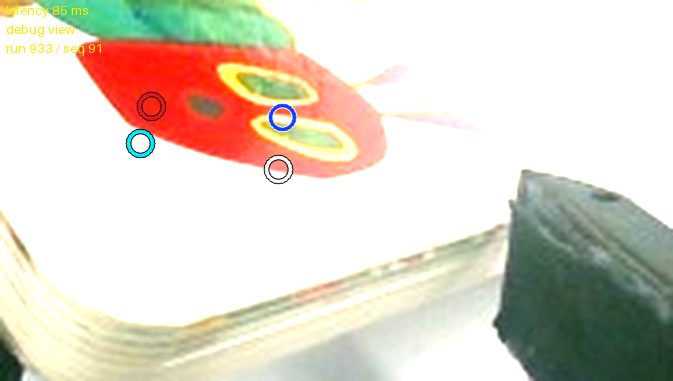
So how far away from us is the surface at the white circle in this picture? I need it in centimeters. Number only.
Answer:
9.5
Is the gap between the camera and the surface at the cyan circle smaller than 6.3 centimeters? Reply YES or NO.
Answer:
NO.
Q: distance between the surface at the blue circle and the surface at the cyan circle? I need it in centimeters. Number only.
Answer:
2.3
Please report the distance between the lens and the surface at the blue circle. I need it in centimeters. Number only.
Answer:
10.4
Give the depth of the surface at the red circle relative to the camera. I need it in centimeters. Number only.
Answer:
9.3
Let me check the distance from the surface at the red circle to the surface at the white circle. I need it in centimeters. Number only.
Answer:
1.7
